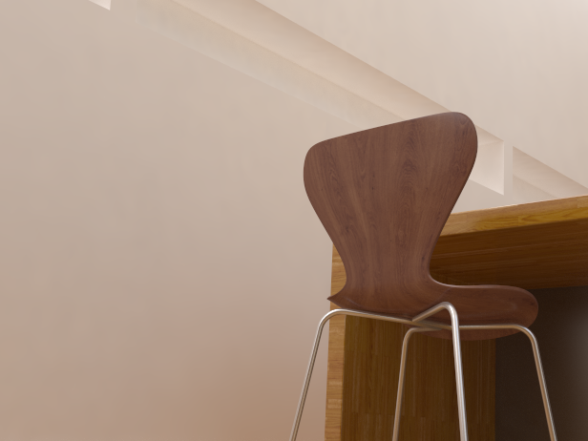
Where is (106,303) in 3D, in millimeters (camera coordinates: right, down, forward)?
(-488, 215, 2188)

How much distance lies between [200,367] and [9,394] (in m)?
0.60

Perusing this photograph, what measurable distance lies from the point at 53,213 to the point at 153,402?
57 centimetres

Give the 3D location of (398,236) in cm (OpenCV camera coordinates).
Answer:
(19, 3, 154)

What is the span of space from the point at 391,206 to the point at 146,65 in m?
1.11

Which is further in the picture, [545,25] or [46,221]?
[545,25]

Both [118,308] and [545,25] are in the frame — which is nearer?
[118,308]

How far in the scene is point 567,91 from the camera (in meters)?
4.57

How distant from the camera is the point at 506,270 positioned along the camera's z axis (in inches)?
87.3

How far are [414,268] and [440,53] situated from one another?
89.7 inches

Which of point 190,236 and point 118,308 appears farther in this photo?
point 190,236

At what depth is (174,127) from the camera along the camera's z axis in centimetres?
244

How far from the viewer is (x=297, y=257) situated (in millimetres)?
2774

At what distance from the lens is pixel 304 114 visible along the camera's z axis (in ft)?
9.47

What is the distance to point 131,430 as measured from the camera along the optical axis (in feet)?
7.20

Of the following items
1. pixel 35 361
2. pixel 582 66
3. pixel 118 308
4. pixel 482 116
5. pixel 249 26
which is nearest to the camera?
pixel 35 361

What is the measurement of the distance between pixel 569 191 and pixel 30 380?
11.5 feet

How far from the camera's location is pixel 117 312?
7.25 ft

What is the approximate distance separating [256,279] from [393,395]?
26.9 inches

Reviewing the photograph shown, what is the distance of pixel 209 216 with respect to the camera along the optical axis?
8.21ft

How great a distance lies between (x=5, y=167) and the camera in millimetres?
2021

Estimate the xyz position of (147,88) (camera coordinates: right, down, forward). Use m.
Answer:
(-0.41, -0.37, 2.38)

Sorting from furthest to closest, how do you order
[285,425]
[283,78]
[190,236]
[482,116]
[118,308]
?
[482,116] → [283,78] → [285,425] → [190,236] → [118,308]
